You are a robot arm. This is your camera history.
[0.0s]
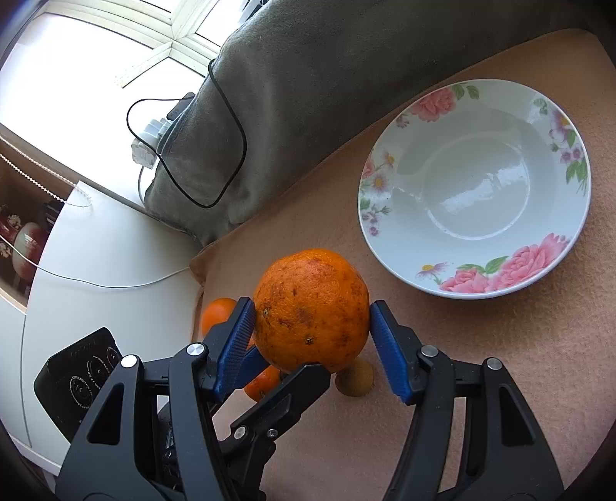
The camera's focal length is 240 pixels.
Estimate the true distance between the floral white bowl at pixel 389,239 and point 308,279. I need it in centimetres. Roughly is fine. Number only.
7

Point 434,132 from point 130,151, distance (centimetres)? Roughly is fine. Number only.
62

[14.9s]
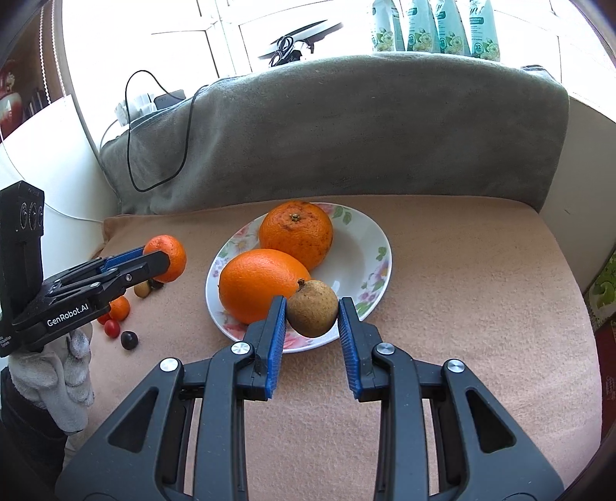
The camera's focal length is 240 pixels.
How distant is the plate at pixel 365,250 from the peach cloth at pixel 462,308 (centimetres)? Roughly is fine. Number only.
11

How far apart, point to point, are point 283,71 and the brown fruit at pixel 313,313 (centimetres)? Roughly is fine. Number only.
24

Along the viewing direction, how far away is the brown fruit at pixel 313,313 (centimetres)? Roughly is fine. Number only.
11

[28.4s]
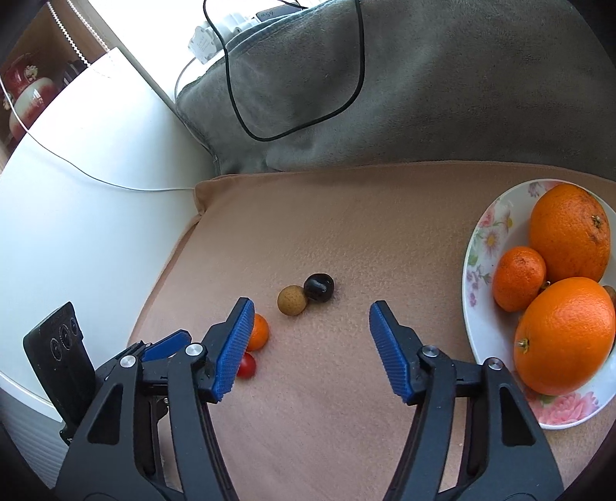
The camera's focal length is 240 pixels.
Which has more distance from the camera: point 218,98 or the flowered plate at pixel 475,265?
point 218,98

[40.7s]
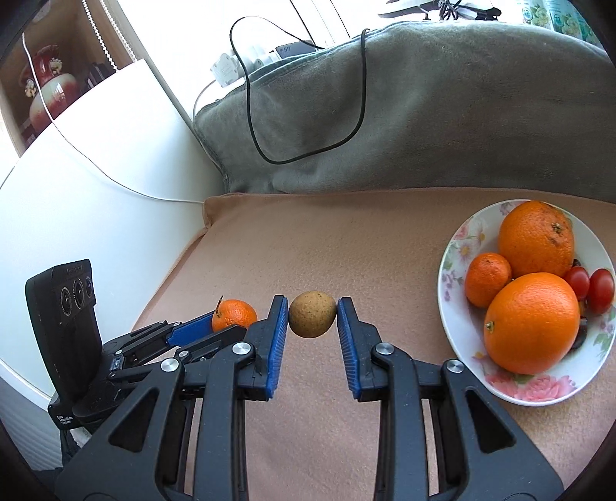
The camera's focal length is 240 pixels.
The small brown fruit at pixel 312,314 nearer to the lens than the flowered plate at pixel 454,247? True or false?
true

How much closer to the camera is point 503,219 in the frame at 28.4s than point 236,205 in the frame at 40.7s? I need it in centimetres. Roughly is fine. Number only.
30

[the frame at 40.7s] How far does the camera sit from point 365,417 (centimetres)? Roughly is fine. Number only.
14

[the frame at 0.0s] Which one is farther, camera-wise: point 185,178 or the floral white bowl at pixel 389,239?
point 185,178

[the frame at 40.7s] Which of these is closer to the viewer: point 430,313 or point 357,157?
point 430,313

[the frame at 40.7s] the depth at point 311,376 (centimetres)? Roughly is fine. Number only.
18

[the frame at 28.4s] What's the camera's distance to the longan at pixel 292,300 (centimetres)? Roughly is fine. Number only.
19

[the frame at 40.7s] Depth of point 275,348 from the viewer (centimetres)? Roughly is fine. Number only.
8

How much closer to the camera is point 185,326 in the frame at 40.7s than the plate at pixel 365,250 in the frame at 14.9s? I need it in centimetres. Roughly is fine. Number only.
5

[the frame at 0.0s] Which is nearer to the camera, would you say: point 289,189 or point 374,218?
point 374,218

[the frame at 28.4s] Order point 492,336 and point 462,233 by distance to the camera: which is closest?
point 492,336

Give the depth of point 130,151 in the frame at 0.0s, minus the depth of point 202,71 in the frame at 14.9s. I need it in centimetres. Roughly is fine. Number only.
-30

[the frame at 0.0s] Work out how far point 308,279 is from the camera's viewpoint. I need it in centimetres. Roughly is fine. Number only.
11

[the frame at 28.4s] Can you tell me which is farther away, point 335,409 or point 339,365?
point 339,365

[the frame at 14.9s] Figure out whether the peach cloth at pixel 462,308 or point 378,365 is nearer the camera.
point 378,365

